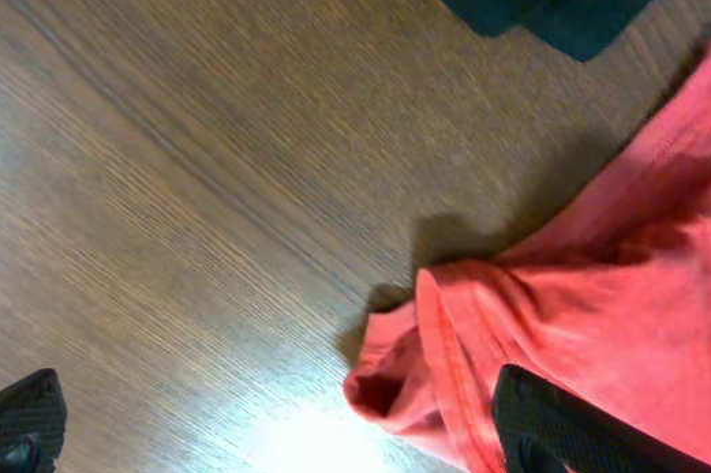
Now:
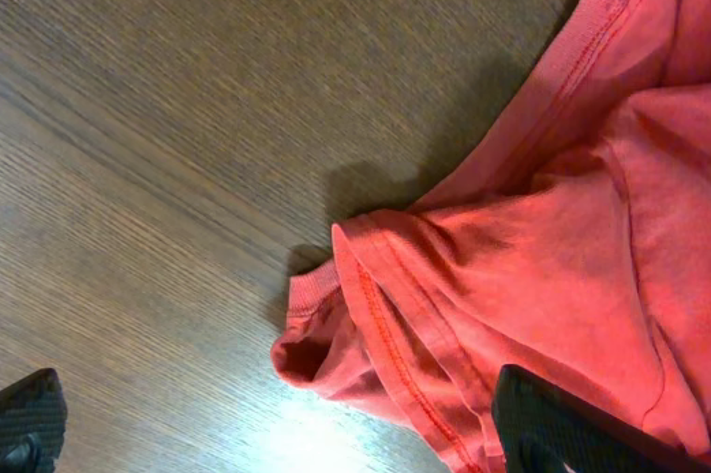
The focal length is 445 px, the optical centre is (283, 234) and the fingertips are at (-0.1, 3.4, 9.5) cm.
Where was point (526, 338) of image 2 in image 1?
[595, 397]
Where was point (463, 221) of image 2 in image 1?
[551, 281]
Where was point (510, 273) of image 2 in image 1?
[592, 336]
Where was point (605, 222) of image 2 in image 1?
[689, 297]
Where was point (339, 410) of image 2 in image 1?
[392, 443]
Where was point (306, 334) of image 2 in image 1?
[379, 370]
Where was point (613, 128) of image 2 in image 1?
[703, 206]
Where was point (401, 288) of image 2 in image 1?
[477, 336]
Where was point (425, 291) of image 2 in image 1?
[499, 341]
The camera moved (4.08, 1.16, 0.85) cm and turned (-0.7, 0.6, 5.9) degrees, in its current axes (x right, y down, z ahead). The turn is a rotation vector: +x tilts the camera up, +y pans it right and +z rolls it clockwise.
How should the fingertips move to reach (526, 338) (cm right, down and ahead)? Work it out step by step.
Same point in image 1: (595, 397)
Lens distortion: small
Corrected for the turn = (595, 397) rotated by (0.7, -0.6, -5.9) degrees = (602, 357)
Shift in x = 602 − 526 = 76 px
Pixels from centre = 602 − 283 = 319 px
Depth = (focal length × move right − pixels from centre × move ahead) / shift = (445 × 4.08 − 319 × 0.85) / 76 = (1815.6 − 271.15) / 76 = 1544.45 / 76 = 20.3 cm
Right of the camera ≈ 11.2 cm
Down from the camera ≈ 4.8 cm
Offset = (right, down, depth) − fingertips = (11.2, 4.8, 20.3) − (-0.1, 3.4, 9.5) = (11.3, 1.4, 10.8) cm
Would the fingertips close on that exact spot? no
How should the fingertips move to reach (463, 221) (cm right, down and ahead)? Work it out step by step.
Same point in image 1: (551, 281)
Lens distortion: small
Corrected for the turn = (551, 281) rotated by (0.7, -0.6, -5.9) degrees = (548, 248)
Shift in x = 548 − 463 = 85 px
Pixels from centre = 548 − 283 = 265 px
Depth = (focal length × move right − pixels from centre × move ahead) / shift = (445 × 4.08 − 265 × 0.85) / 85 = (1815.6 − 225.25) / 85 = 1590.35 / 85 = 18.7 cm
Right of the camera = (x − centre x) × depth / focal length = (463 − 283) × 18.7 / 445 = 7.6 cm
Down from the camera = (y − centre y) × depth / focal length = (221 − 234) × 18.7 / 445 = -0.5 cm
Offset = (right, down, depth) − fingertips = (7.6, -0.5, 18.7) − (-0.1, 3.4, 9.5) = (7.7, -3.9, 9.2) cm
Would the fingertips close on that exact spot? no
